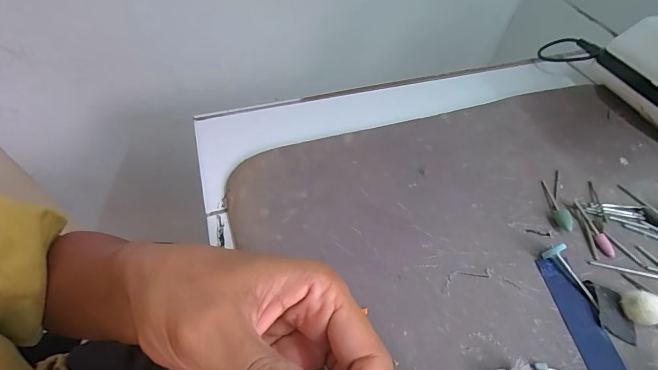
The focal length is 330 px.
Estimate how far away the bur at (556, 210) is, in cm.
24.0
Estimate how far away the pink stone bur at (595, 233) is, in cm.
23.0
